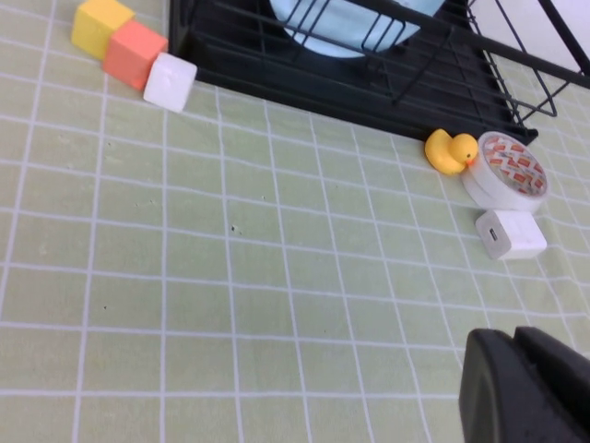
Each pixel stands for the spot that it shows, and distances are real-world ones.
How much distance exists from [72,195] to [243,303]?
0.142 m

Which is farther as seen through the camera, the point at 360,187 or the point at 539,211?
the point at 539,211

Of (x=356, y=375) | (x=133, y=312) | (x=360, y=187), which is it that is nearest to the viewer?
(x=133, y=312)

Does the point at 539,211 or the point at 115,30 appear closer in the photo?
the point at 115,30

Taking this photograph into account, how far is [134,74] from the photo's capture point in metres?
0.466

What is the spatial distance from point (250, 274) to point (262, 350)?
0.195 feet

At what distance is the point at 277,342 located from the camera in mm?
393

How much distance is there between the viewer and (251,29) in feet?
1.867

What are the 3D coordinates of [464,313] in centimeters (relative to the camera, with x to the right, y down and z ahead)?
(15.0, 7.3, 48.6)

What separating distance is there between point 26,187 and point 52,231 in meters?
0.038

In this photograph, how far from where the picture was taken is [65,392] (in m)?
0.318

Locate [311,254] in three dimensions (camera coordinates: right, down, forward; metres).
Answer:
(0.016, 0.020, 0.452)

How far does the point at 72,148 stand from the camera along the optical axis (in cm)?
41.7

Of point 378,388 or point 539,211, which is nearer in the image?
point 378,388

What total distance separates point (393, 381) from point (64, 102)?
331 millimetres

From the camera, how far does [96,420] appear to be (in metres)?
0.316

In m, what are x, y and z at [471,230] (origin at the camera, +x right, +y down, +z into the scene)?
(0.179, 0.001, 0.557)

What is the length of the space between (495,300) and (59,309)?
0.370 meters

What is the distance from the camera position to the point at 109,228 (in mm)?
390

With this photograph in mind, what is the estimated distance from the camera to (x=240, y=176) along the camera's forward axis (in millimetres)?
469

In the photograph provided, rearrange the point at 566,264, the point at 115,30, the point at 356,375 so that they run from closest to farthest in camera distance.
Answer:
the point at 356,375, the point at 115,30, the point at 566,264

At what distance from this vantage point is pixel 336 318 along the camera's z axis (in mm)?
425

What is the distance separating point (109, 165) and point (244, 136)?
5.06 inches
